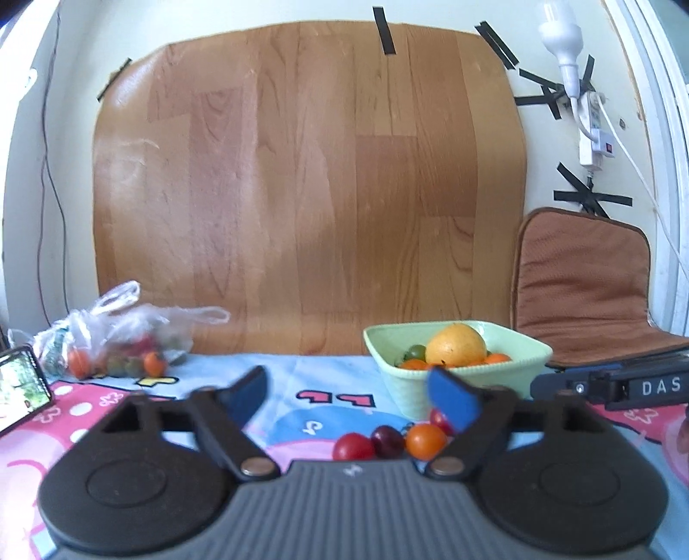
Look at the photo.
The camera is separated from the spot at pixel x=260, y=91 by 0.40 m.
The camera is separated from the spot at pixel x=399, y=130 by 0.41 m.
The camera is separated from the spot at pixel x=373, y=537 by 0.04 m.
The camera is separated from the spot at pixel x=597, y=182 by 0.43 m.
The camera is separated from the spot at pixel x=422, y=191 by 0.43 m.
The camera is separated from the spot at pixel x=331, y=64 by 0.39 m.
